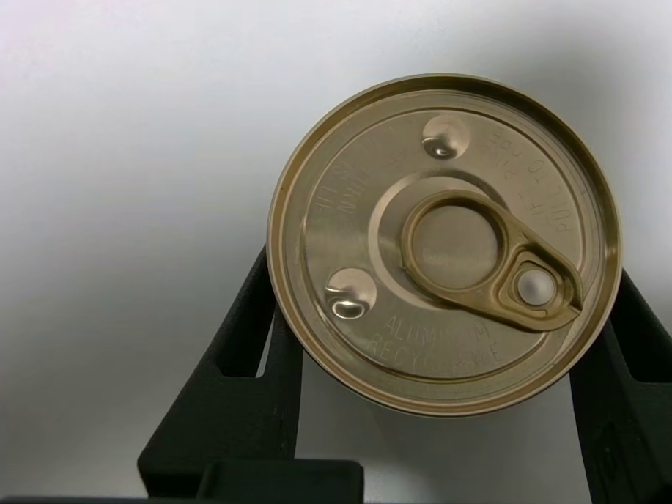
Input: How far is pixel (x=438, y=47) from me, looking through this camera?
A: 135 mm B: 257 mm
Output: A
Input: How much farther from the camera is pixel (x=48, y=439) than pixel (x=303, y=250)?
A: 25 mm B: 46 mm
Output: B
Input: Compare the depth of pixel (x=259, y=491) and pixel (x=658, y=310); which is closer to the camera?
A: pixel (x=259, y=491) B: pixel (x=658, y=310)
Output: A
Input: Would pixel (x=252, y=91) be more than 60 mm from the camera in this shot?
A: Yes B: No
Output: A
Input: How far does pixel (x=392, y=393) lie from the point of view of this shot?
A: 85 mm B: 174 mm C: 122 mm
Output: A
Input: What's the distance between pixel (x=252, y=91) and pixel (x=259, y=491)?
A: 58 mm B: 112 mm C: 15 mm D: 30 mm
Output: B
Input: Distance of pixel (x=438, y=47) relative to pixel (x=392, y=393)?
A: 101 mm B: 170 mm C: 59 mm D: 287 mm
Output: A
